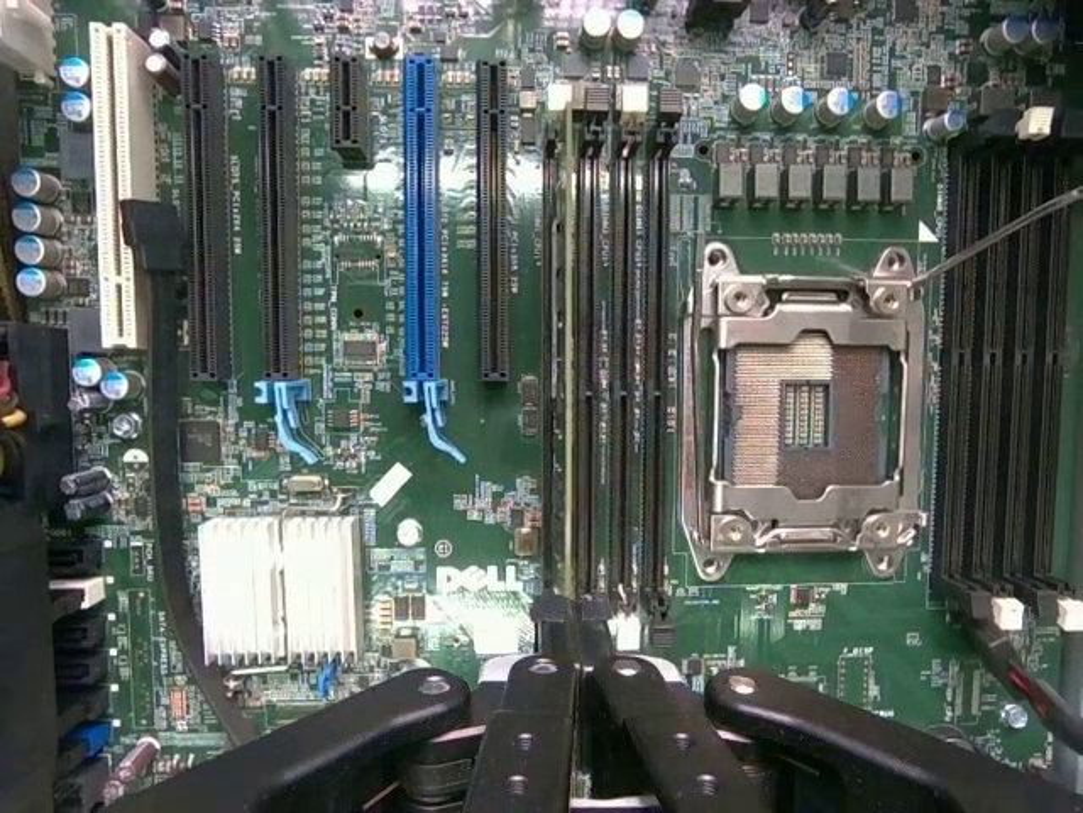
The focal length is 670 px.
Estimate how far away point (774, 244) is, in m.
0.203
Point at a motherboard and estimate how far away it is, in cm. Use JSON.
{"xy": [562, 304], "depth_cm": 20.0}
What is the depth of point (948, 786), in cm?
7.7
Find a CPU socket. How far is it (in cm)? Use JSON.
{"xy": [802, 368], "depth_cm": 20.3}
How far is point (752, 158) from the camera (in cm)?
20.0
